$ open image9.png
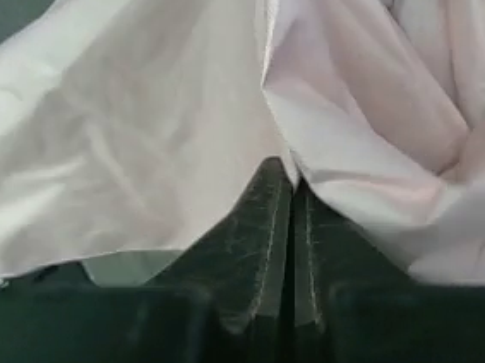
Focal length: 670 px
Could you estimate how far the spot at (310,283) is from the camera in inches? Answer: 3.4 in.
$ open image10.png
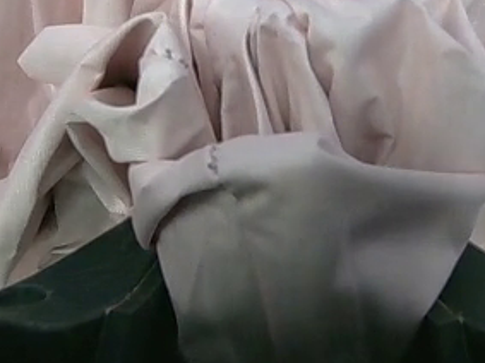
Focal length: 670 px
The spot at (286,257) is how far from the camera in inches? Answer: 3.0 in.
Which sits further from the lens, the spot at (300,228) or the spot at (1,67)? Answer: The spot at (1,67).
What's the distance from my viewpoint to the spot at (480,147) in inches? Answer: 3.4 in.
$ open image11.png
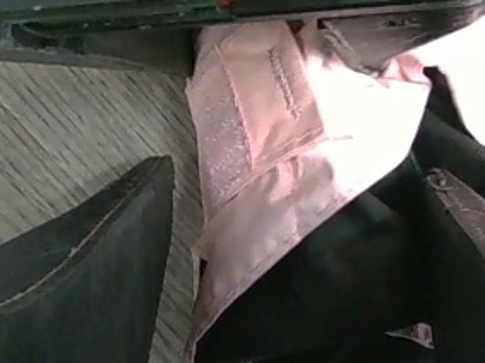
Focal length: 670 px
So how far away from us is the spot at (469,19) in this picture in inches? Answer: 3.3 in.
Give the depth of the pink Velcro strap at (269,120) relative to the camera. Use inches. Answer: 5.1 in.
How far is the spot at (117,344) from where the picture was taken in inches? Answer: 4.5 in.
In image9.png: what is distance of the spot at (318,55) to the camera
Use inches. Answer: 4.9 in.
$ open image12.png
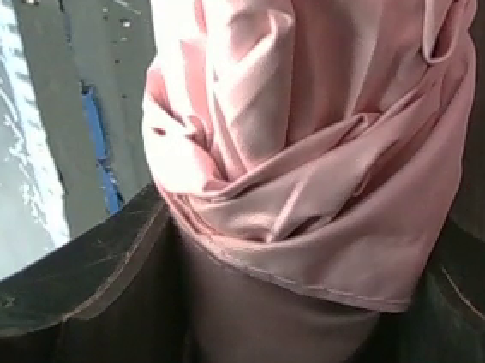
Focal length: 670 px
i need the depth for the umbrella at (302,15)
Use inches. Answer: 3.1 in.
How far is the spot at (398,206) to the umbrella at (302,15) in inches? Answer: 1.1 in.
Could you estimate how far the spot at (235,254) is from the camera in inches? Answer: 3.7 in.
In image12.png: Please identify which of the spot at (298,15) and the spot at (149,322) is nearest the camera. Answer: The spot at (298,15).
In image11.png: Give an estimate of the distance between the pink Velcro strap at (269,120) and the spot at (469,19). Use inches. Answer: 2.1 in.
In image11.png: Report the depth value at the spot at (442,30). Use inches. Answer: 3.6 in.
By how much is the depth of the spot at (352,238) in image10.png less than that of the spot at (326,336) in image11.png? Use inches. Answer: 2.4 in.
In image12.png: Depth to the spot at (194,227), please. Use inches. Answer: 3.8 in.
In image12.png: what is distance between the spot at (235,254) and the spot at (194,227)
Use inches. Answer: 0.3 in.
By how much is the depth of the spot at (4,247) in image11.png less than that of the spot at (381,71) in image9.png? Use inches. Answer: 1.4 in.
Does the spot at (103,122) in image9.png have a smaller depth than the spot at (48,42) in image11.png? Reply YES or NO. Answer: NO.
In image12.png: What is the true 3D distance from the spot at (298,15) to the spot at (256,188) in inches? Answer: 0.9 in.
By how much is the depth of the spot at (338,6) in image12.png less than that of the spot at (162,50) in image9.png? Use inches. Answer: 2.7 in.
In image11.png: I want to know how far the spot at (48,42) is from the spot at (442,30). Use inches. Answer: 2.2 in.
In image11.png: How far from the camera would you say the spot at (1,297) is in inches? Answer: 3.2 in.
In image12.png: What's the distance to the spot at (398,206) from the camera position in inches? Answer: 3.5 in.
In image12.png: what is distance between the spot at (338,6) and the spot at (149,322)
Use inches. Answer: 2.2 in.
